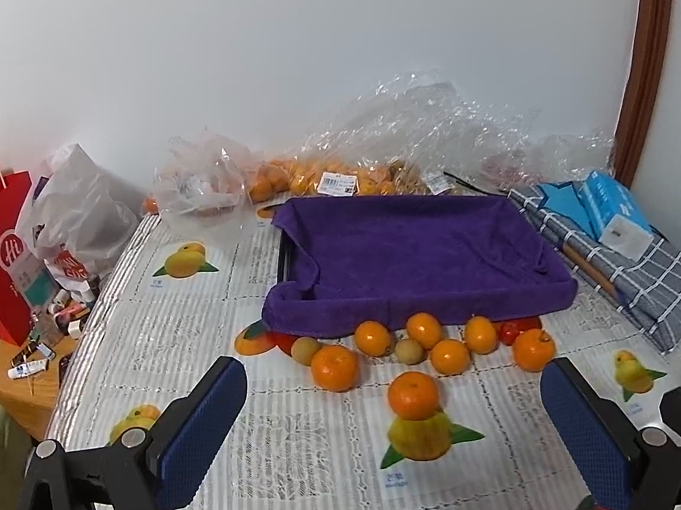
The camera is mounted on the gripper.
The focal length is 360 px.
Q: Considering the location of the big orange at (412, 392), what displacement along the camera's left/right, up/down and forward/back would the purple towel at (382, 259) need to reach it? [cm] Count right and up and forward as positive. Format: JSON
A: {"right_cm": 2.7, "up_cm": -10.2, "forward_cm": -17.1}
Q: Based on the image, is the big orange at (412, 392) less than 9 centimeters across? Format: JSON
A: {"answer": true}
